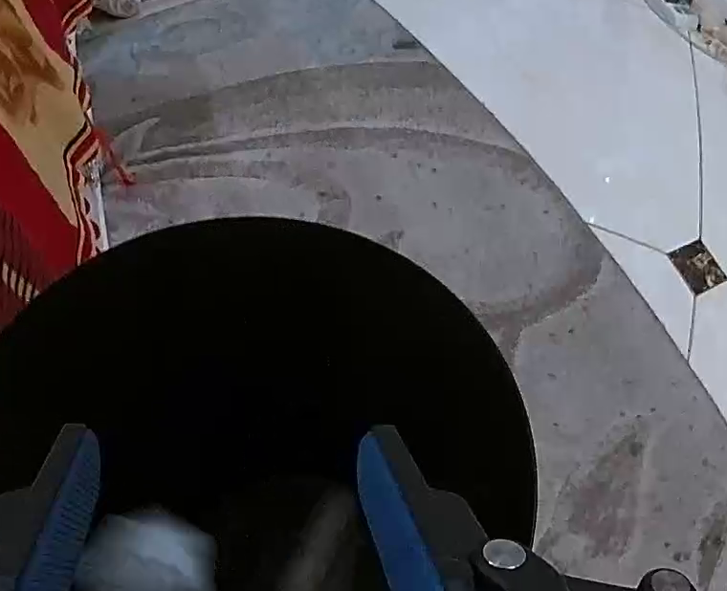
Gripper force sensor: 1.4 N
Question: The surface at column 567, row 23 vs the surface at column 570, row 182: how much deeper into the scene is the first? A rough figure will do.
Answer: approx. 276 mm

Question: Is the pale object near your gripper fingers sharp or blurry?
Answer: Blurry

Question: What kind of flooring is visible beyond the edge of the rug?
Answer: It is a white tiled floor with a small dark diamond-shaped inset.

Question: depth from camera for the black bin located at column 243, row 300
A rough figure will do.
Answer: approx. 226 mm

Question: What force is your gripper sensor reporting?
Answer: My gripper force sensor reads 1.4 N.

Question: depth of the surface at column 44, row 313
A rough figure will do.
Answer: approx. 193 mm

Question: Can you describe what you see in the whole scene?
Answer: A large, round black shape that looks like an open bin sits on a grey patterned rug, with your blue-padded gripper fingers over it and a blurry pale object near them. A red and gold patterned fabric is on the left. White tiled flooring shows on the right.

